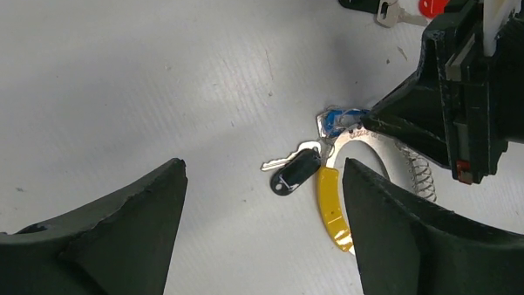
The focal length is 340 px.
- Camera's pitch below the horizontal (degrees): 74
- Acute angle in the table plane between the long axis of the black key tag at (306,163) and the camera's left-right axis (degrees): 39
